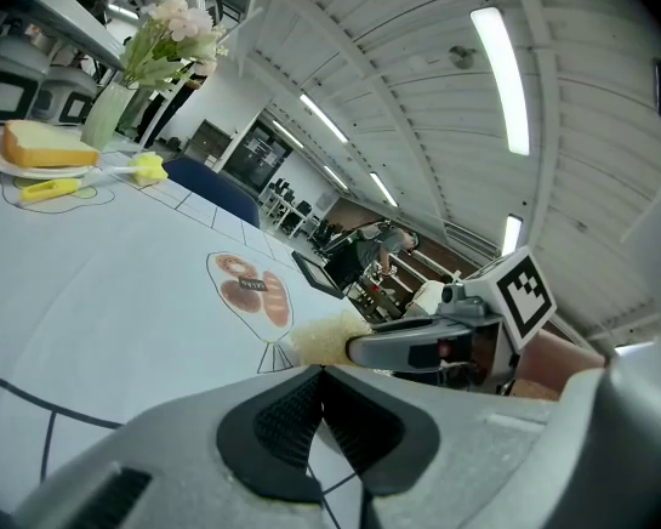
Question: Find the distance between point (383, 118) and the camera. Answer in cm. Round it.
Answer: Roughly 252 centimeters from the viewpoint.

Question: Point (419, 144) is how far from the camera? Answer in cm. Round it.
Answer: 253 centimeters, roughly.

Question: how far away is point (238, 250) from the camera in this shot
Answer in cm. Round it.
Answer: 29 centimeters from the camera.

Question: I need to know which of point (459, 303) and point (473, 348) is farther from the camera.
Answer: Point (459, 303).

